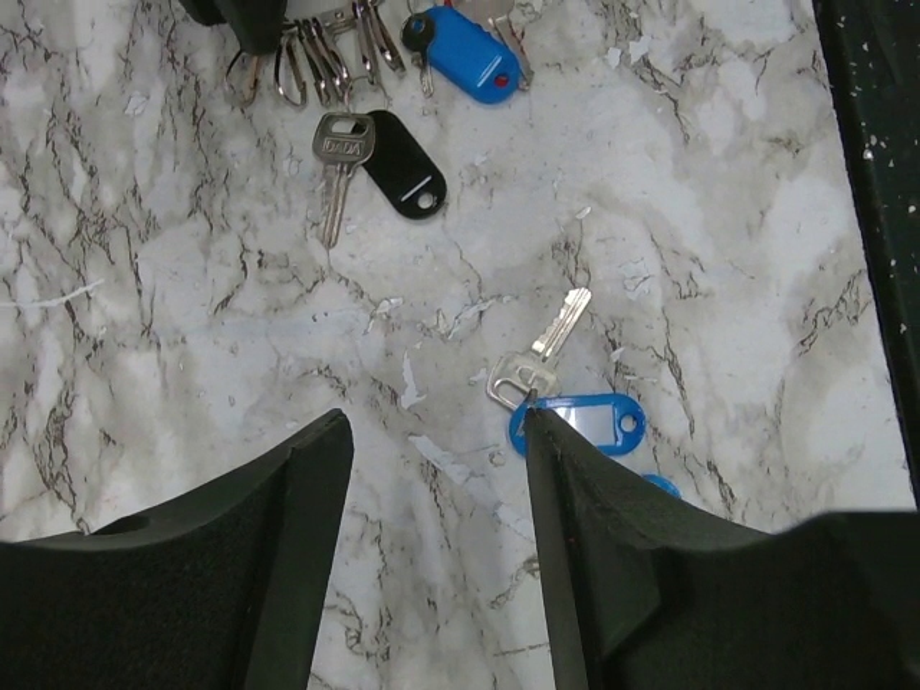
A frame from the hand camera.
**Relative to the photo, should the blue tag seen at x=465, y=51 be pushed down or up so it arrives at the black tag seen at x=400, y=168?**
Down.

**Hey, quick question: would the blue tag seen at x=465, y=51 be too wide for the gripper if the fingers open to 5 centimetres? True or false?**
False.

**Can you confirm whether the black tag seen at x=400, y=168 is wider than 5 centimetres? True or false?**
False.

